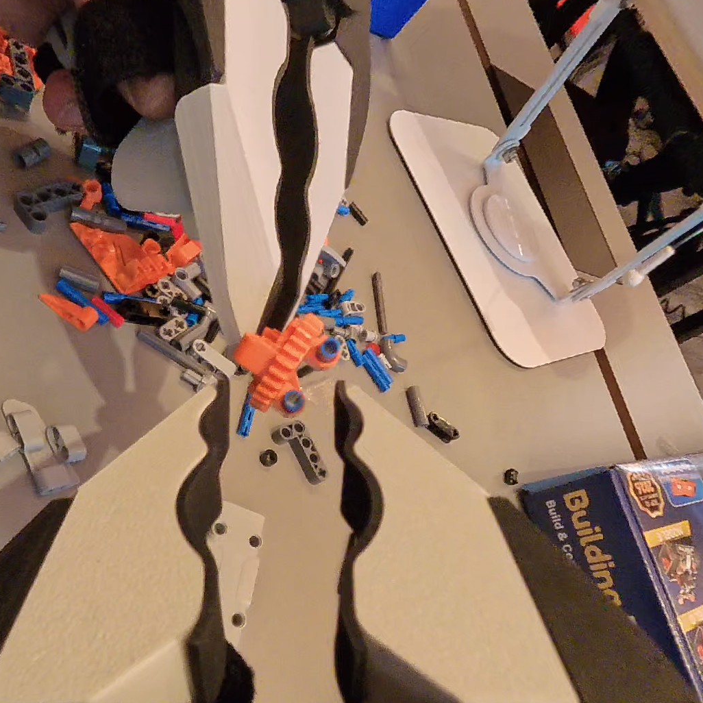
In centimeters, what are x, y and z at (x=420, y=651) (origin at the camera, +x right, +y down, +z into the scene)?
(0.8, 3.7, 6.5)

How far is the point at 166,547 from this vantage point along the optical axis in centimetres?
7.6

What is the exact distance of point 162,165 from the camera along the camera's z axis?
16.4 cm

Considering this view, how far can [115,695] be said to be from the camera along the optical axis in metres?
0.055

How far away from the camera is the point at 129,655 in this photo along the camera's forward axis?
59 mm

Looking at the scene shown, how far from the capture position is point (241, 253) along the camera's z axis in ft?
0.483

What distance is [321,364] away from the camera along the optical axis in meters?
0.182

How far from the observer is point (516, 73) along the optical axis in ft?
2.281

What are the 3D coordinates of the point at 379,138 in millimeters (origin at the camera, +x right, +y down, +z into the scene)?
(14, -152, 447)

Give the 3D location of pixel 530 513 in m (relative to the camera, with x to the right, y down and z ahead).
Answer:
(0.105, 0.101, 0.337)

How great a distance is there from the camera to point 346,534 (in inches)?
10.00

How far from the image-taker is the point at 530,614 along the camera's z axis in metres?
0.072
